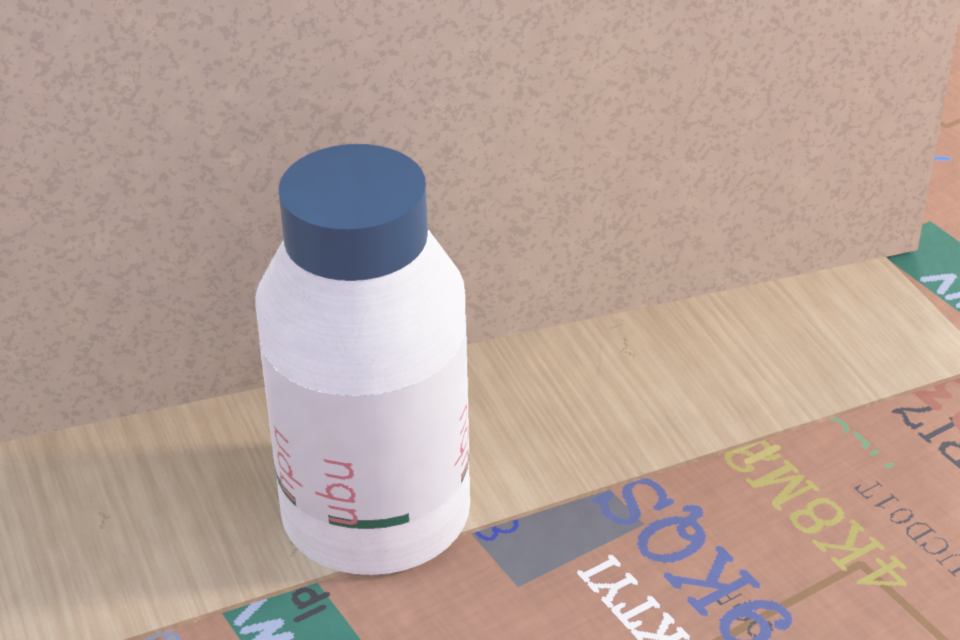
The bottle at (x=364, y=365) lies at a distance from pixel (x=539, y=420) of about 9 centimetres.
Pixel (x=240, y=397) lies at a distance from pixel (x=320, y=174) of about 10 centimetres.
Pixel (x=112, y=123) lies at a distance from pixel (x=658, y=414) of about 15 centimetres.
